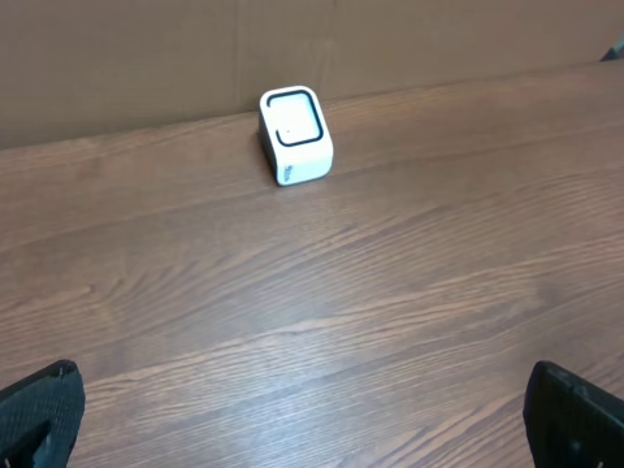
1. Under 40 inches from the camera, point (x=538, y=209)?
yes
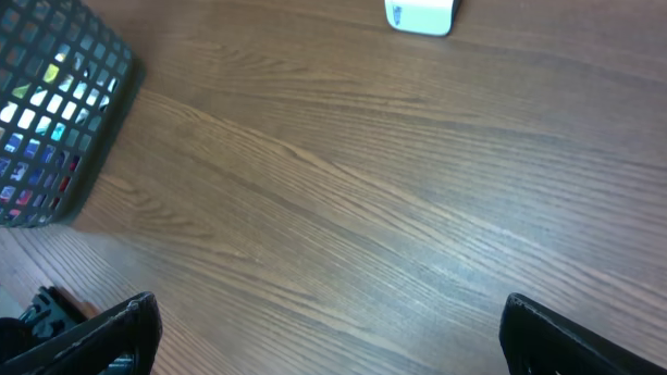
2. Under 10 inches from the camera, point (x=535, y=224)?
no
